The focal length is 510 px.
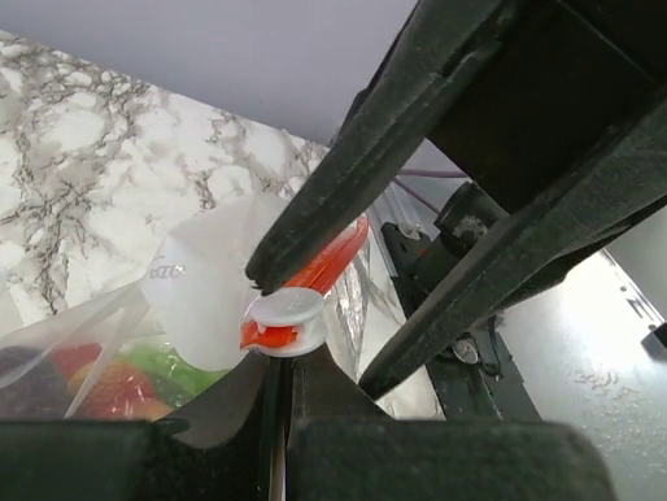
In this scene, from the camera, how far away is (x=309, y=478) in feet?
0.100

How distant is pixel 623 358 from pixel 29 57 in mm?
799

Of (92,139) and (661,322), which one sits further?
(661,322)

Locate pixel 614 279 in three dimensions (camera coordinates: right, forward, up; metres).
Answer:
(0.486, 0.891, -0.051)

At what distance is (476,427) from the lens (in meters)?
0.033

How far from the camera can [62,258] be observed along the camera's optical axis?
1.169 ft

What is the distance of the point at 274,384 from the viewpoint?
0.094m

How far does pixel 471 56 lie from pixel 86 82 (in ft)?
1.789

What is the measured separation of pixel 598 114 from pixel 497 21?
0.037m

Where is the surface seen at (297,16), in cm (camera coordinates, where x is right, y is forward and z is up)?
(-4.4, 62.4, 28.4)

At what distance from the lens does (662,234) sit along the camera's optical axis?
231.5 centimetres

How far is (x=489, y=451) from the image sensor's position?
0.032 meters

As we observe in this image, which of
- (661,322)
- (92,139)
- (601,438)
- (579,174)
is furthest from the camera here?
(661,322)

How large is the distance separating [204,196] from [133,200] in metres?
0.075

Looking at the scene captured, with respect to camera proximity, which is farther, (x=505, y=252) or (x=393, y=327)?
(x=393, y=327)

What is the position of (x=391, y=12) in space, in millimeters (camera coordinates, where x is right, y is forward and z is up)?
(72, 648, 299)

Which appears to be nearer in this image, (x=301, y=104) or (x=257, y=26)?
(x=257, y=26)

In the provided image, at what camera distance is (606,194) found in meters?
0.092

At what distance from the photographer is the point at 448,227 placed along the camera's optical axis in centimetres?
49.4

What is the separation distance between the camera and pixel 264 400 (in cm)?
8.5

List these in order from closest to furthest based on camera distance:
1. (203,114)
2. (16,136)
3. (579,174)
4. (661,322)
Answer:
(579,174) → (16,136) → (203,114) → (661,322)

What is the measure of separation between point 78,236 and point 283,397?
0.343 m

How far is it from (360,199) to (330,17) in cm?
60.0
